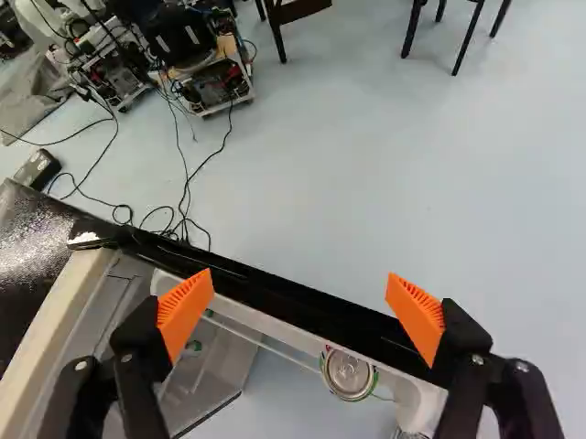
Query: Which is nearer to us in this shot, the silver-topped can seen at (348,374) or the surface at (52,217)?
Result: The silver-topped can seen at (348,374), it seems.
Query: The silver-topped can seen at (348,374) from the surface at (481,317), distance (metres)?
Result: Close to 0.881 metres.
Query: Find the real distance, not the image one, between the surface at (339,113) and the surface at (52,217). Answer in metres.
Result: Looks like 1.353 metres.
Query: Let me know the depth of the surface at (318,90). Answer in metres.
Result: Estimated at 1.442 metres.
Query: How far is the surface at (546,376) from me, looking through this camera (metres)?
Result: About 0.719 metres from the camera.
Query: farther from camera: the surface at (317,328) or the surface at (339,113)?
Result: The farther one is the surface at (339,113).
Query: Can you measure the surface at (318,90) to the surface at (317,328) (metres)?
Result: It comes to 1.592 metres.
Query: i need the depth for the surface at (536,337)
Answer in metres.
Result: Roughly 0.759 metres from the viewpoint.
